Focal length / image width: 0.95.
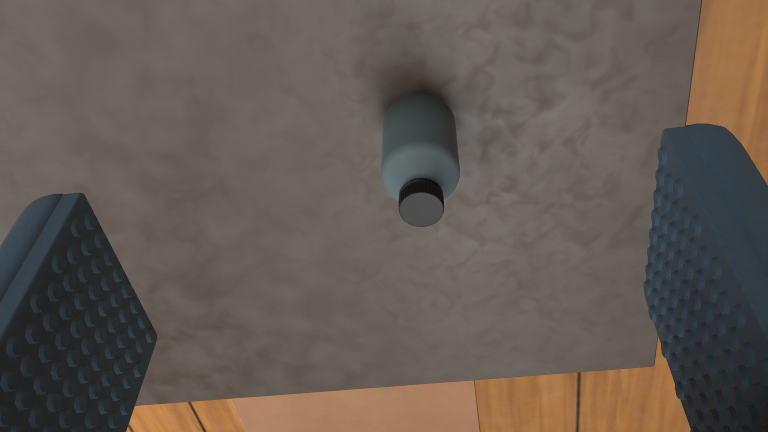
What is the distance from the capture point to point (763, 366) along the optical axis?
0.266ft

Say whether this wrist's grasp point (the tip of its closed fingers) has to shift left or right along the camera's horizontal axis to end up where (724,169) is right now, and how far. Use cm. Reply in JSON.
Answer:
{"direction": "right", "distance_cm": 4.9}

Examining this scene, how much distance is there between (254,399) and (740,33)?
4.042ft

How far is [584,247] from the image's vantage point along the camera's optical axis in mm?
857

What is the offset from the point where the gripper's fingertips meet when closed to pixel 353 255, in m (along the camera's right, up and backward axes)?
(-0.035, -0.042, -0.742)

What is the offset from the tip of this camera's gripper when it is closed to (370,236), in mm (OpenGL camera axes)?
(-15, -19, -722)

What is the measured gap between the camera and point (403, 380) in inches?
40.30

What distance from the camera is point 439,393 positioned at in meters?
1.479

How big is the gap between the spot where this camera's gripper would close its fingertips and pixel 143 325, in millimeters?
48

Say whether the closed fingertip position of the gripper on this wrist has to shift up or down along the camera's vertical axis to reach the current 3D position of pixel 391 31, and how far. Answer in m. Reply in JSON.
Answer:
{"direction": "up", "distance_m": 0.179}

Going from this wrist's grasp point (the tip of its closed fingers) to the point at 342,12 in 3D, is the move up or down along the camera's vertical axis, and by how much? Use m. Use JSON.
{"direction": "up", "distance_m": 0.193}

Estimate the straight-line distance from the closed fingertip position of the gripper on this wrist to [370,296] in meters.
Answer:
0.792

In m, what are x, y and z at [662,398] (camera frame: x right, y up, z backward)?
(0.849, -0.557, -2.235)

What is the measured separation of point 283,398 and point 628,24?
1.080 meters

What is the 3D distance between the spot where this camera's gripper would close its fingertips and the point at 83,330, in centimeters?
5.1

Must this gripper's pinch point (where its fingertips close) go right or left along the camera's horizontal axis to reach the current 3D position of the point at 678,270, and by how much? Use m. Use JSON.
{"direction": "right", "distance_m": 0.046}

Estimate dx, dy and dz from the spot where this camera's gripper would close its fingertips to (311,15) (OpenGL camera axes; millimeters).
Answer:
(-66, 191, -549)

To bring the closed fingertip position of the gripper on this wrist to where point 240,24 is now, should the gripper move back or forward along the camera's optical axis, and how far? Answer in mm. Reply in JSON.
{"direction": "forward", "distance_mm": 557}

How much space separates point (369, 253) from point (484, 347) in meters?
0.225

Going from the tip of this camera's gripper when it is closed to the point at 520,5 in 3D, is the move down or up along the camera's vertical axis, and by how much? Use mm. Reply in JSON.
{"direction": "up", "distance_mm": 198}
